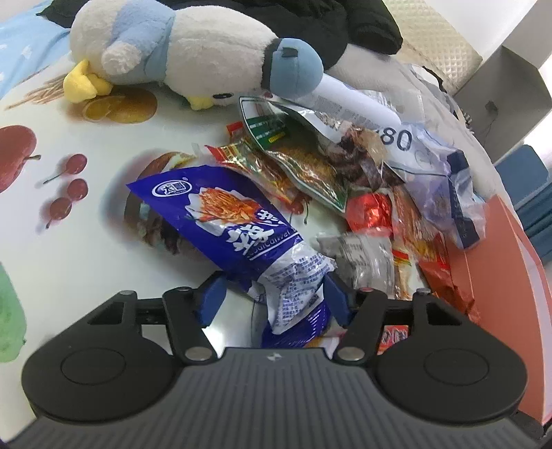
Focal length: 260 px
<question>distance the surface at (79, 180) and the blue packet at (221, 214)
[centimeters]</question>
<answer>That's roughly 12.1 cm.</answer>
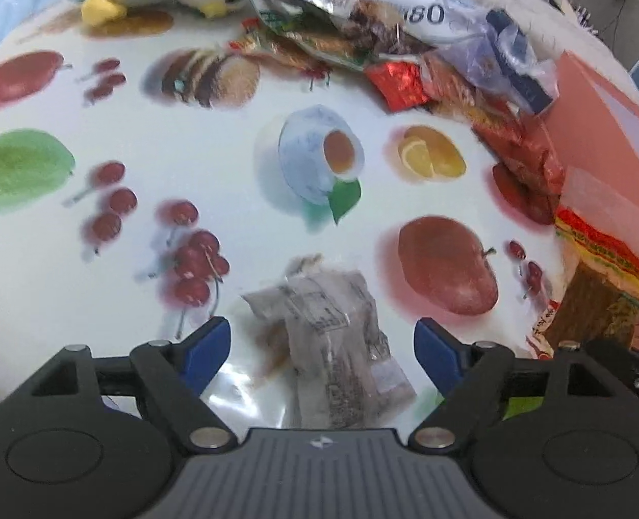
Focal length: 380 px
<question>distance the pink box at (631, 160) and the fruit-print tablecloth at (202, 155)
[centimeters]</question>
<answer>That's roughly 34.8 cm.</answer>
